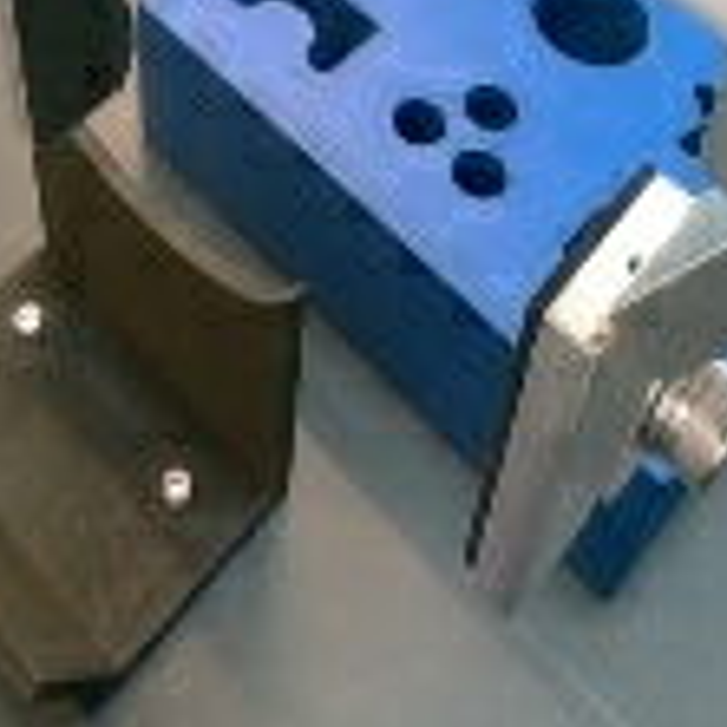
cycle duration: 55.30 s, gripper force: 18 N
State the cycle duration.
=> 55.30 s
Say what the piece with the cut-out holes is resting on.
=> It is resting on a flat grey surface.
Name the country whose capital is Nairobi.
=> Nairobi is the capital of Kenya.
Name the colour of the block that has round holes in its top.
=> Blue.
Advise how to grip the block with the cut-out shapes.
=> Grip it firmly by its flat sides.
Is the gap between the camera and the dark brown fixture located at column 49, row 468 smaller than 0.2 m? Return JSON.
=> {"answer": false}
